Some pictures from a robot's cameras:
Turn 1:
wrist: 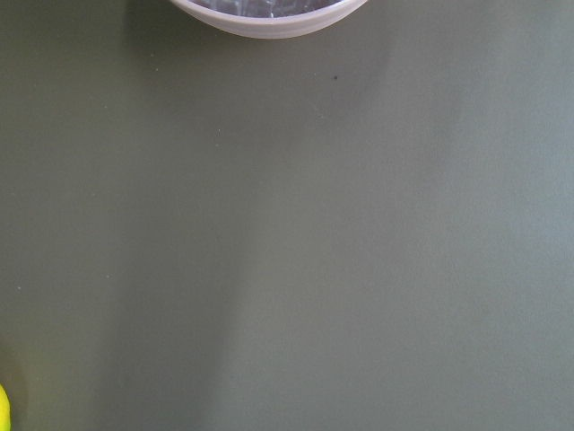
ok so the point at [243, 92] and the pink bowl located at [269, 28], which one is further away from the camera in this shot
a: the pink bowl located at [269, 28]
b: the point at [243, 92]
b
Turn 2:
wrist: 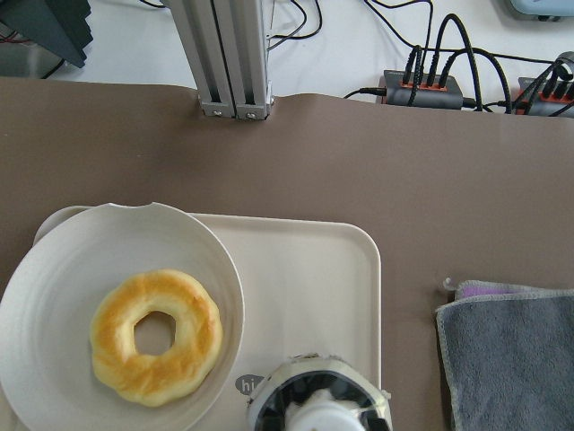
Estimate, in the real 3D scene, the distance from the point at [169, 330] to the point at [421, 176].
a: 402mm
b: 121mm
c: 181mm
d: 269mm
d
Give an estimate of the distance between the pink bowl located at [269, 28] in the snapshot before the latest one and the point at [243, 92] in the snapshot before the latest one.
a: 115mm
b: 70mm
b
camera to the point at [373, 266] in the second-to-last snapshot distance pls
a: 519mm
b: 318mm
b
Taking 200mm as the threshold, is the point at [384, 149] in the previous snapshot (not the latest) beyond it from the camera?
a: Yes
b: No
a
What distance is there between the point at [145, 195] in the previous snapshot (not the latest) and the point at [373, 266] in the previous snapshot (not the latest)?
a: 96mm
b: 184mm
b
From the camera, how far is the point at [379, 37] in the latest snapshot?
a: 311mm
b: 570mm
b
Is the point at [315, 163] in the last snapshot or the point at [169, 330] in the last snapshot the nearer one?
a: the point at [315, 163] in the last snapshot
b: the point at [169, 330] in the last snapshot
b
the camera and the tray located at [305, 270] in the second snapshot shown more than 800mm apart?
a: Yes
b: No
b
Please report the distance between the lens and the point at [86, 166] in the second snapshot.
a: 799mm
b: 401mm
b
